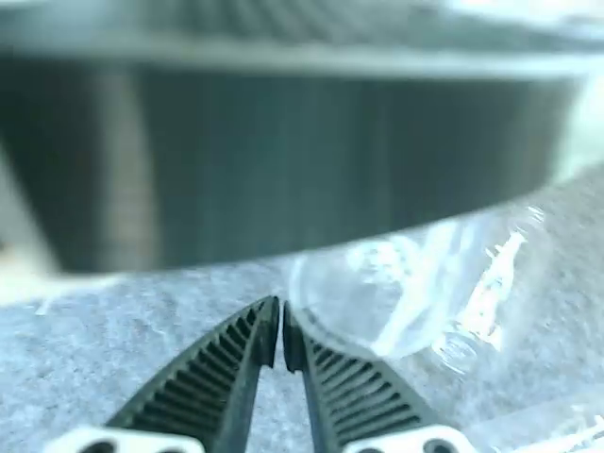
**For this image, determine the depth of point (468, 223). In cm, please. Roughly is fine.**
28

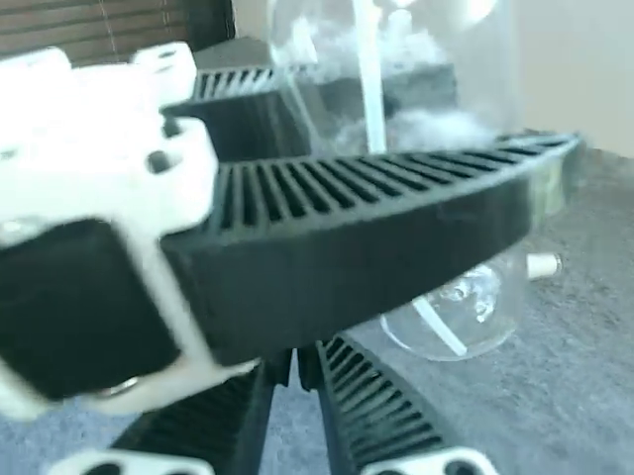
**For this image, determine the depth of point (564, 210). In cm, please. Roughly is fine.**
36

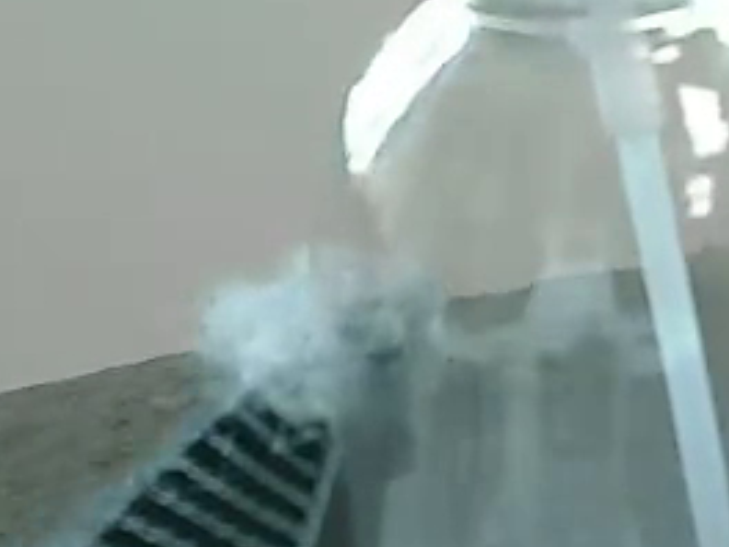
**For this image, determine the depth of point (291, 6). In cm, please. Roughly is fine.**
46

